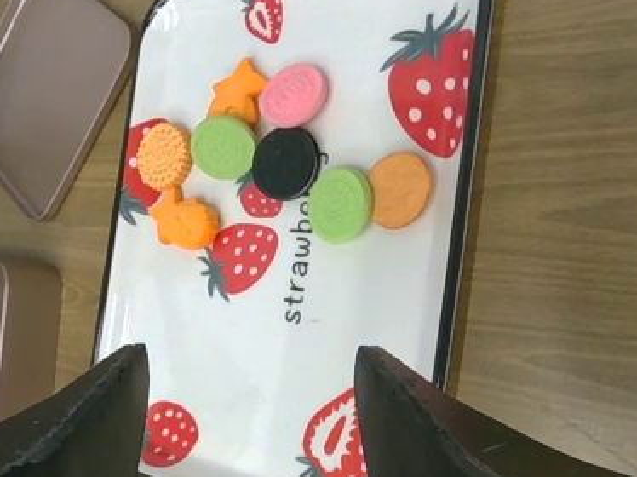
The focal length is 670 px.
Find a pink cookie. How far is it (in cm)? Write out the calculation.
Pixel: (292, 97)
Edge pixels: (262, 117), (325, 75)
Size in the image = sqrt((325 - 262)^2 + (117 - 75)^2) = 76 px
Real size ≈ 4.6 cm
Depth = focal length * real size / size in the image = 670 * 4.6 / 76 = 40.6 cm
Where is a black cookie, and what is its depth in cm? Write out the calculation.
Pixel: (288, 157)
Edge pixels: (286, 130), (286, 200)
Size in the image = 200 - 130 = 70 px
Real size ≈ 4.3 cm
Depth = focal length * real size / size in the image = 670 * 4.3 / 70 = 41.2 cm
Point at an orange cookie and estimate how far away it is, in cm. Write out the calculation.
Pixel: (402, 179)
Edge pixels: (399, 152), (405, 225)
Size in the image = sqrt((405 - 399)^2 + (225 - 152)^2) = 73 px
Real size ≈ 4.0 cm
Depth = focal length * real size / size in the image = 670 * 4.0 / 73 = 36.7 cm
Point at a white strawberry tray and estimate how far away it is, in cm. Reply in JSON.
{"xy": [251, 418], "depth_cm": 42.3}
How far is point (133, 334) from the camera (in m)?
0.490
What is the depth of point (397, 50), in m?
0.379
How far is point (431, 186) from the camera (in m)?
0.357
